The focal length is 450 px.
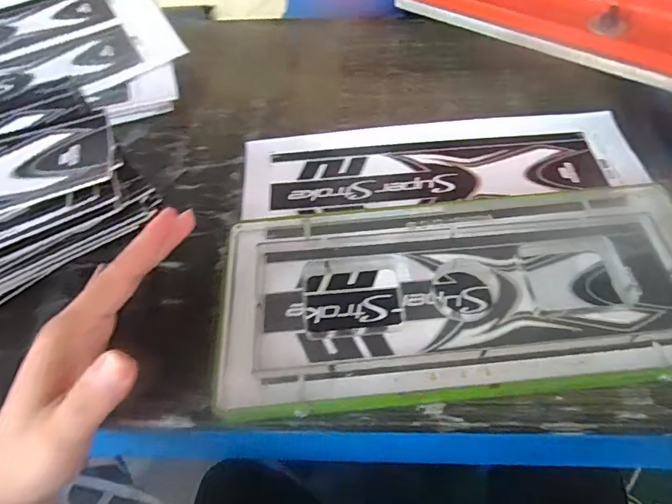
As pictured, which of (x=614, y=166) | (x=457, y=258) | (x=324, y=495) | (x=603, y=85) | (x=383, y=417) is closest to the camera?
(x=383, y=417)

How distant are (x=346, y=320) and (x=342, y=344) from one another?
0.02 metres

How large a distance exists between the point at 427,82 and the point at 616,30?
0.16m

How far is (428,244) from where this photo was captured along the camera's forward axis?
12.47 inches

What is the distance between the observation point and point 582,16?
0.37 m

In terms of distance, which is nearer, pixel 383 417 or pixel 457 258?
pixel 383 417

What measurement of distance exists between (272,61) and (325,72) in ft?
0.19

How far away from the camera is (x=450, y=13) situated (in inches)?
16.46

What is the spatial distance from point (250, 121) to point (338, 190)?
0.12 meters

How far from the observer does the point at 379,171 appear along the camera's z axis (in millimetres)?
373

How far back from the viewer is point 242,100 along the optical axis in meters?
0.44

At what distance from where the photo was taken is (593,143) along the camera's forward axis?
1.228 ft

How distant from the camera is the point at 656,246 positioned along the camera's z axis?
0.968 ft

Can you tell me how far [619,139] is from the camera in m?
0.37

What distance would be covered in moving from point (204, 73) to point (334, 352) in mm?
326

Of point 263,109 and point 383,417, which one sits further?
point 263,109

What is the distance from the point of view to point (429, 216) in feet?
1.08

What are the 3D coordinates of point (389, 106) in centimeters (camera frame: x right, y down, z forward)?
(5.1, -13.8, 42.7)

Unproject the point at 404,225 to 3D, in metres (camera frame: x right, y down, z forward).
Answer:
(0.050, -0.019, 0.324)

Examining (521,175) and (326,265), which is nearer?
(326,265)

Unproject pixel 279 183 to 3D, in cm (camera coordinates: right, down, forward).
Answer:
(-4.6, -5.6, 37.3)

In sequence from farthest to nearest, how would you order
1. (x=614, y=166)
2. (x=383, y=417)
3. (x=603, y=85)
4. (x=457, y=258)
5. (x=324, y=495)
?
(x=324, y=495), (x=603, y=85), (x=614, y=166), (x=457, y=258), (x=383, y=417)

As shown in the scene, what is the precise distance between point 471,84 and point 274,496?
0.71 m
